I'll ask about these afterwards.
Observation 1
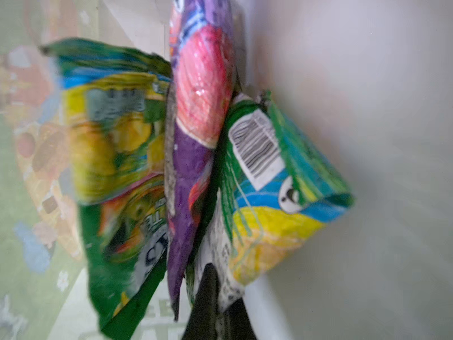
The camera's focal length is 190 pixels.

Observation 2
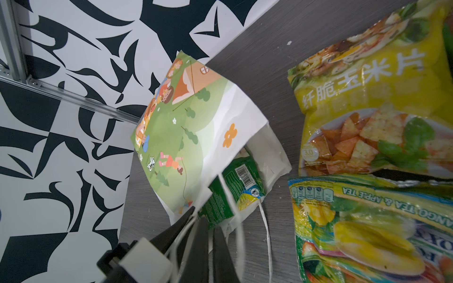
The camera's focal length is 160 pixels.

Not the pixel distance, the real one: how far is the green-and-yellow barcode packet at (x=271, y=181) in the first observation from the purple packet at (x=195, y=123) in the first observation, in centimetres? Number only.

3.8

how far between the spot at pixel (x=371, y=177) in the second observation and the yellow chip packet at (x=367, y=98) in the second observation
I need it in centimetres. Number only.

6.7

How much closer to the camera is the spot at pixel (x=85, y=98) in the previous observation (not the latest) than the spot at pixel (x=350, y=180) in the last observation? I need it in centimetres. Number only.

8.0

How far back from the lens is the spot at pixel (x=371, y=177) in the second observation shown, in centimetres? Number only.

14.3

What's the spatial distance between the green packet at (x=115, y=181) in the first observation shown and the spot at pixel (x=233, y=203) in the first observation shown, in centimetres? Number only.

6.4

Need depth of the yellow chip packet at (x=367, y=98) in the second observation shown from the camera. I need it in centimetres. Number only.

13.8

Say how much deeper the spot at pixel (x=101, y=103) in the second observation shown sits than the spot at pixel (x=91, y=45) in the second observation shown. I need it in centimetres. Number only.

25.7

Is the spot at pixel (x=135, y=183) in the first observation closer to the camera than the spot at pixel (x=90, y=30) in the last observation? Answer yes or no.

yes

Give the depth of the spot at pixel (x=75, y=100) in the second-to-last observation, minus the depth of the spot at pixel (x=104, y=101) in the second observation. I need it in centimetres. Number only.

-62.4

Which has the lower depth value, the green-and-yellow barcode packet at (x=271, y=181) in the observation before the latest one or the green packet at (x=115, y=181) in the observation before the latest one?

green-and-yellow barcode packet

